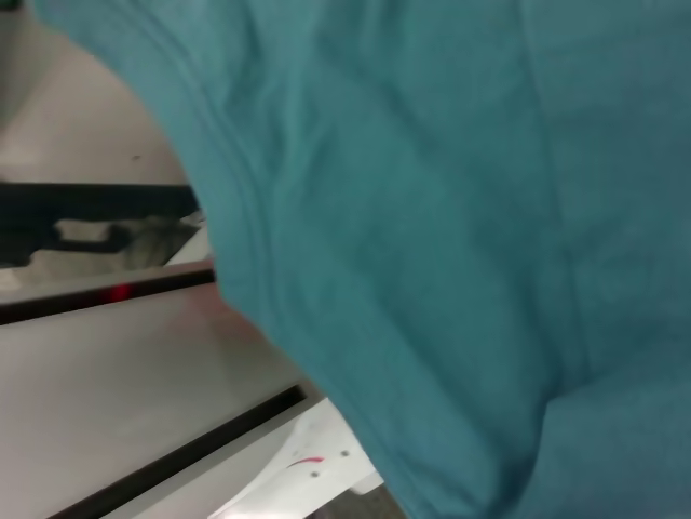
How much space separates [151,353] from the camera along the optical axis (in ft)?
1.50

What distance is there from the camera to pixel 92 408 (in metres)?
0.39

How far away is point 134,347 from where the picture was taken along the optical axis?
45.3 centimetres

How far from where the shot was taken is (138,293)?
1.728 feet

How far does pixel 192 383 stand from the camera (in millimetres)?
456

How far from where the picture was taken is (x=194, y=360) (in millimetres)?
475

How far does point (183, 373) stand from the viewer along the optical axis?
45.8cm
